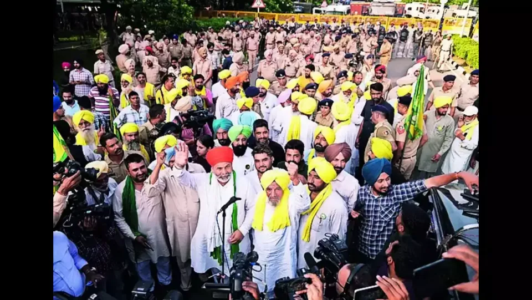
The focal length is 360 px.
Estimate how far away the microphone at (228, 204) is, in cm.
252.0
